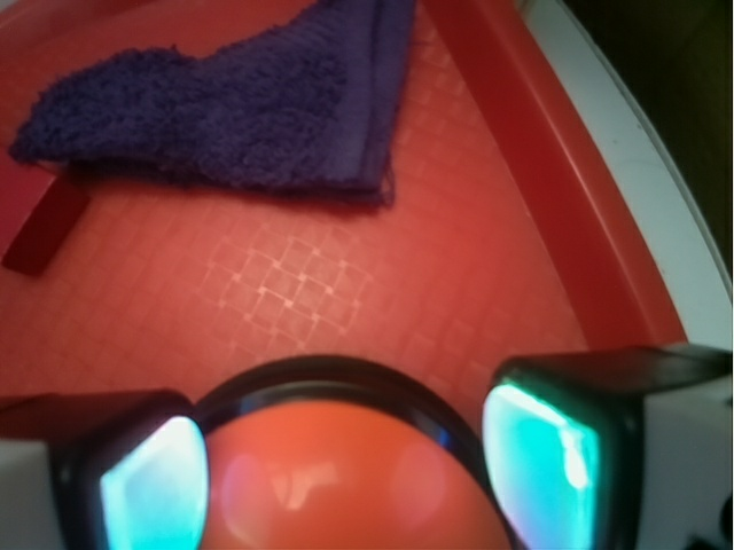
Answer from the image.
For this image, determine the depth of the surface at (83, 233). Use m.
0.107 m
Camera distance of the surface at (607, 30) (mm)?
130 mm
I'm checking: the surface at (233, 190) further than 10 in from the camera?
no
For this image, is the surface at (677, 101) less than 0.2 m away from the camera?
yes
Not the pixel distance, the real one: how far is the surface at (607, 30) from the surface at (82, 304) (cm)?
20.2 cm
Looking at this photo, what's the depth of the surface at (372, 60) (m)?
0.102 m
